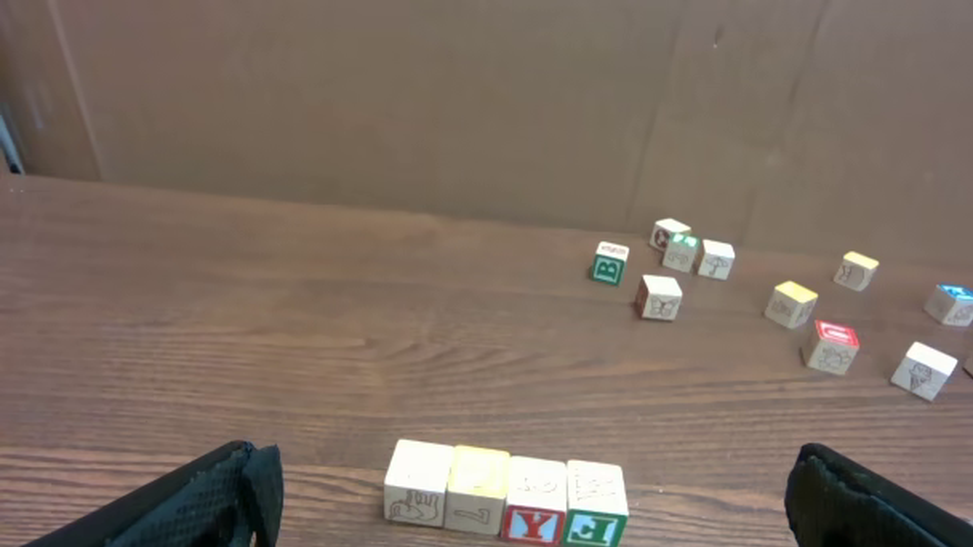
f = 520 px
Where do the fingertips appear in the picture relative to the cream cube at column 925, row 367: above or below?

Below

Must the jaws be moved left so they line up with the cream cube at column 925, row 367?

No

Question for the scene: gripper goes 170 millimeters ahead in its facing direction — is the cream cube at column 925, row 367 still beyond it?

Yes

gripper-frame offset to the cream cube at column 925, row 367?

323 millimeters right, 160 millimeters down and 266 millimeters forward

